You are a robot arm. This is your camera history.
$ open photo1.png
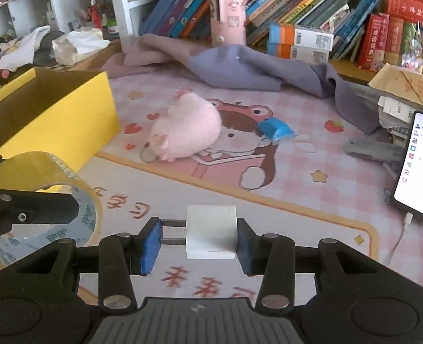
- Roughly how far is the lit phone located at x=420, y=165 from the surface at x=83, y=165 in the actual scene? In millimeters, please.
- ~517 mm
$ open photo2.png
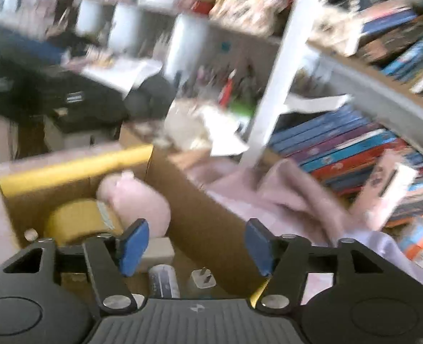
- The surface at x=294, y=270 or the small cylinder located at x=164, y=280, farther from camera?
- the small cylinder located at x=164, y=280
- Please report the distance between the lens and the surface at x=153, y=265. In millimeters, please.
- ~307 mm
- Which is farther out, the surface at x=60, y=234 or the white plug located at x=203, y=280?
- the white plug located at x=203, y=280
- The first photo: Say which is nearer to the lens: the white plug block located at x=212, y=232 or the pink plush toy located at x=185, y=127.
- the white plug block
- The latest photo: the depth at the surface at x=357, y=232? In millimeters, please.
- ~420 mm
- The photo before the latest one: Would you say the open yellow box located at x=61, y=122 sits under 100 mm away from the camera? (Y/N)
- N
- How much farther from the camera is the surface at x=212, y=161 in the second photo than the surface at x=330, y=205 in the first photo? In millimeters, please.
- 287 mm
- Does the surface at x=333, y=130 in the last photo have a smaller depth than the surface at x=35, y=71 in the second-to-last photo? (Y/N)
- N
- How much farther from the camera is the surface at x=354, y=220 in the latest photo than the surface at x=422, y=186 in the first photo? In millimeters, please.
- 207 mm
